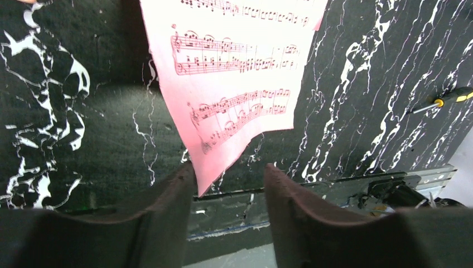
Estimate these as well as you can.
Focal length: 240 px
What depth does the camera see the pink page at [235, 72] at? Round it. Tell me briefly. Around 10 in.
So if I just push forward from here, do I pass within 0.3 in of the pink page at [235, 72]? no
